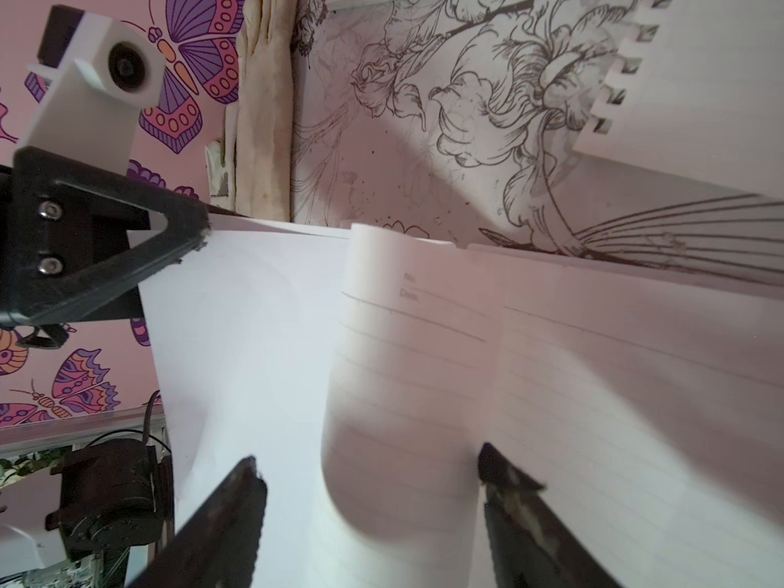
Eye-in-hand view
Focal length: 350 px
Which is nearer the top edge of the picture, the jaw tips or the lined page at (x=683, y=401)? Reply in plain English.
The lined page at (x=683, y=401) is closer to the top edge than the jaw tips.

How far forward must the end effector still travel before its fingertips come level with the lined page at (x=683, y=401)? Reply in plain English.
I'd say 0.7 inches.

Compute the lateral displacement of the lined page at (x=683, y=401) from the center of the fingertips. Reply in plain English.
Close to 3.8 inches right.

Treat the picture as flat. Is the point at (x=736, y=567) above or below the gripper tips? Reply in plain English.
In the picture, the point at (x=736, y=567) is below the gripper tips.

